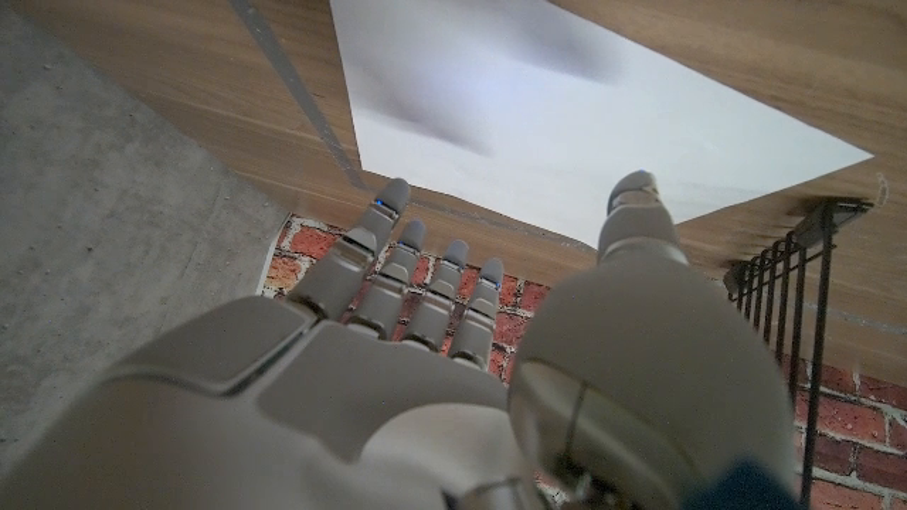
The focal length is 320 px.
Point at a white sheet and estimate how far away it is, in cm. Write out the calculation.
Location: (517, 105)
Endpoints: (340, 47), (773, 191)
Size in pixels = √((773 - 340)² + (191 - 47)²) = 456 px
Actual size ≈ 27.8 cm
Depth = focal length × actual size / size in pixels = 320 × 27.8 / 456 = 19.5 cm
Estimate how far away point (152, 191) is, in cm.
37.4
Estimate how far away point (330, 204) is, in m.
0.497
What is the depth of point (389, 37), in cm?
17.1
